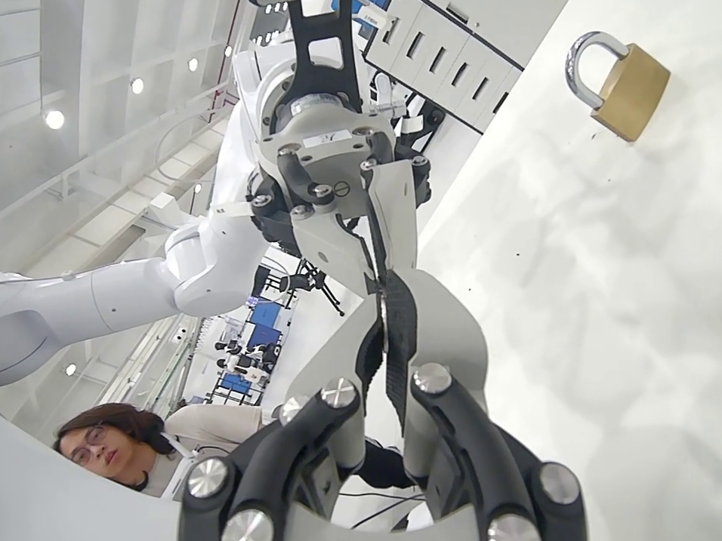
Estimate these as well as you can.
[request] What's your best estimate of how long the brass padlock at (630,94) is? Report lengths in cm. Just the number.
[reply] 5.8
